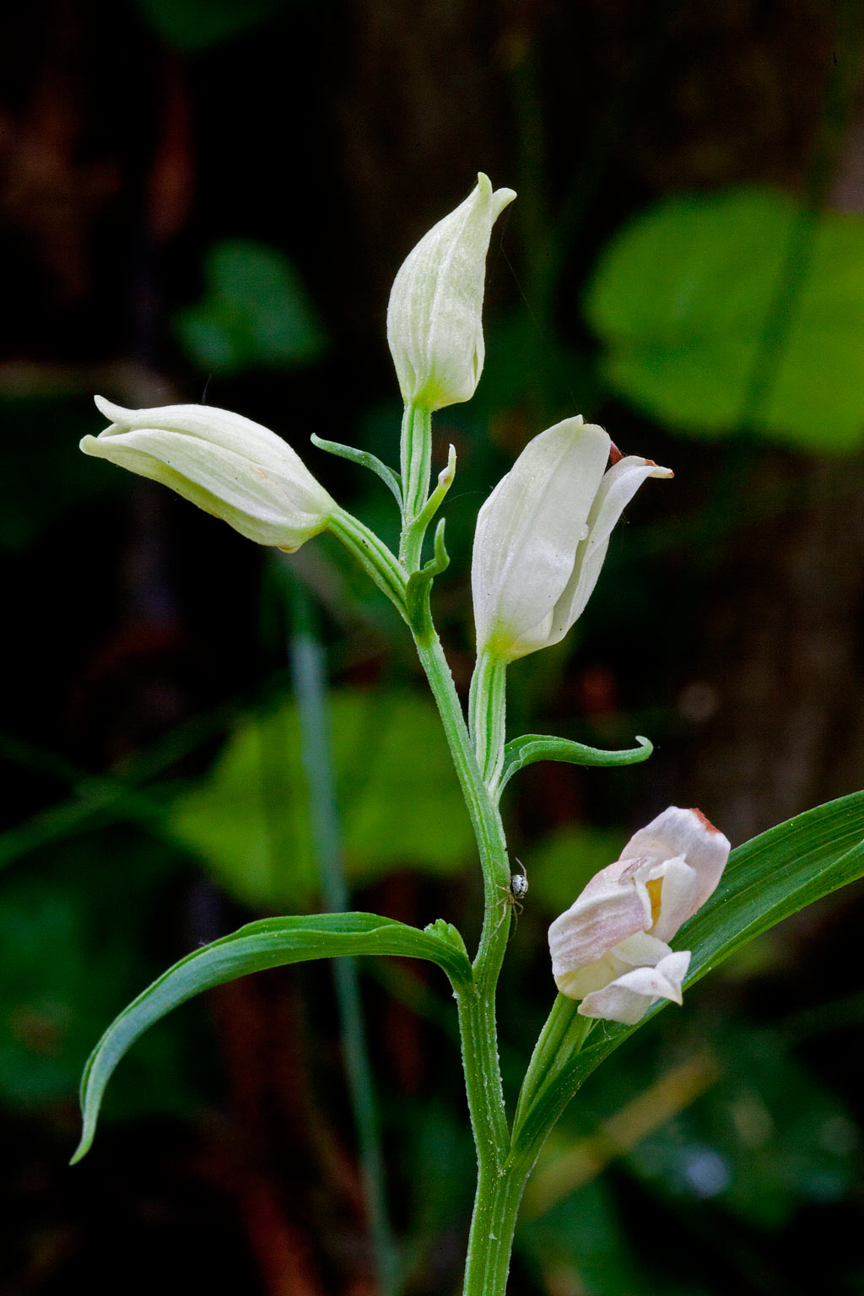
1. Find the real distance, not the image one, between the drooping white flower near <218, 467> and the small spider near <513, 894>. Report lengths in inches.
1.7
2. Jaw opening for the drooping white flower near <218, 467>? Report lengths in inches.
0.3
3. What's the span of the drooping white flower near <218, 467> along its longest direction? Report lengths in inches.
0.8
